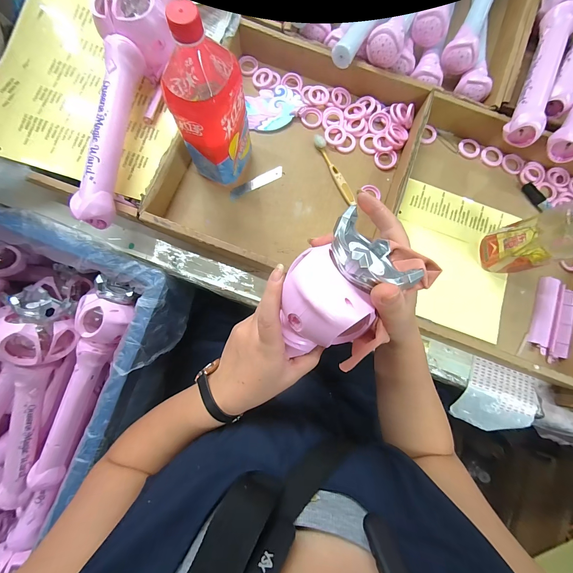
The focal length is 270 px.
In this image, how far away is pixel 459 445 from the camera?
869mm

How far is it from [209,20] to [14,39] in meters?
0.284

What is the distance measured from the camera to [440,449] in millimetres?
309

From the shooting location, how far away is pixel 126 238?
1.432 feet

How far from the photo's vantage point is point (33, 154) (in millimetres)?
383

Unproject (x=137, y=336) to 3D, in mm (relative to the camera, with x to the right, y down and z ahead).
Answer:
(-217, 73, 393)

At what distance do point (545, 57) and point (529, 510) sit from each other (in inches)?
37.33

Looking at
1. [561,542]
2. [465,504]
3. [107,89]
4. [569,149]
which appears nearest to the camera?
[465,504]

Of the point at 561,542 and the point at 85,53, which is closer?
the point at 85,53

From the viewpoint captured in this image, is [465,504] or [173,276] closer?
[465,504]

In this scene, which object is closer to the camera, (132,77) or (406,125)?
(132,77)

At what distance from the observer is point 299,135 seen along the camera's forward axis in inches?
18.46

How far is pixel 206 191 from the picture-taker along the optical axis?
450mm

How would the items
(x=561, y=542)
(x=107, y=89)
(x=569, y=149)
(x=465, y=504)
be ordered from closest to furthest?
(x=465, y=504) → (x=107, y=89) → (x=569, y=149) → (x=561, y=542)

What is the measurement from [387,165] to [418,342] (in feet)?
1.078

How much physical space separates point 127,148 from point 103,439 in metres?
0.427

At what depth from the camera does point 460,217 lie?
0.456 meters

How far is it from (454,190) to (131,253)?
0.551 m

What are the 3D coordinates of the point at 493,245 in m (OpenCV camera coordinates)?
(0.321, -0.063, 0.420)

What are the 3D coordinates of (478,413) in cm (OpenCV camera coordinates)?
(30.8, 20.4, 43.4)

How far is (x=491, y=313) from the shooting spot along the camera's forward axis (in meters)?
0.433

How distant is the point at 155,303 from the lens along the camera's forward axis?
1.326ft

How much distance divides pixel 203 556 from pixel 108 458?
206mm
